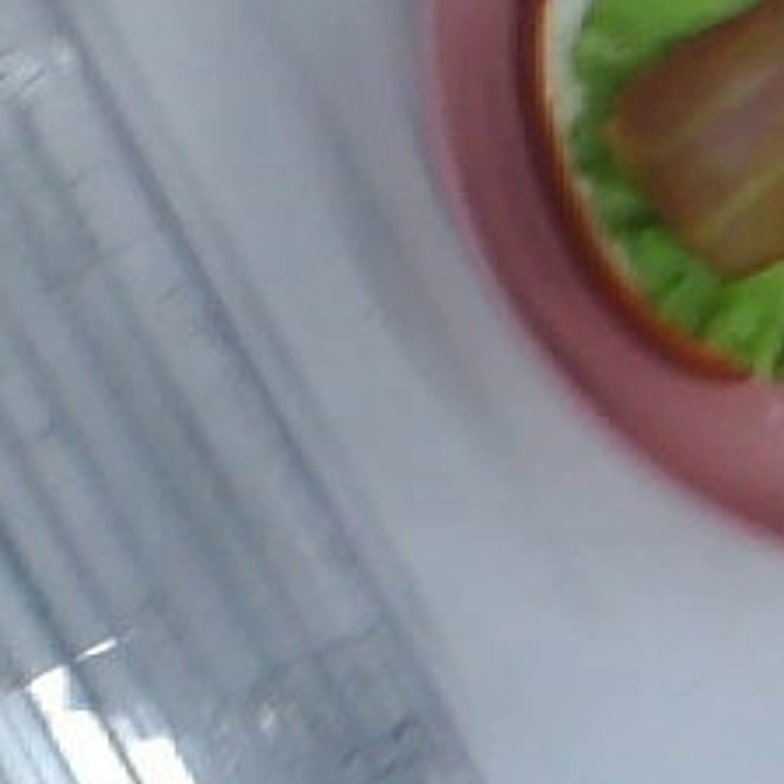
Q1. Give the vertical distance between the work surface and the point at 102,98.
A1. 0.0 centimetres

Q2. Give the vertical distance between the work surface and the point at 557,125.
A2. 2.4 centimetres

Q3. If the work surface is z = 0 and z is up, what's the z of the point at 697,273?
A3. 2.8 centimetres

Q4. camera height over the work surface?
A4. 35.0 centimetres

